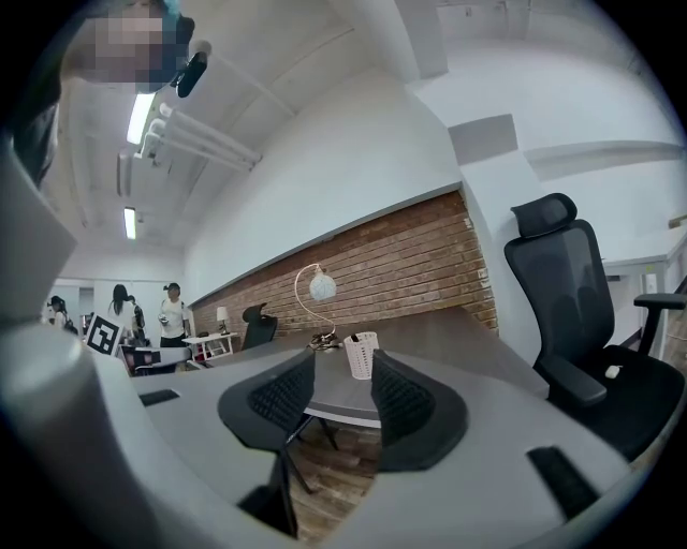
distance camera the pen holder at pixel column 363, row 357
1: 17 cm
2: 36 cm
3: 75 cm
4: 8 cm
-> 2
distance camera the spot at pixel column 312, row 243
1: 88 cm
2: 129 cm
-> 2
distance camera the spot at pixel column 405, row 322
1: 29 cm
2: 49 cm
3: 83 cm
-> 3
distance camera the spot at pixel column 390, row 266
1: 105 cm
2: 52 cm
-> 1
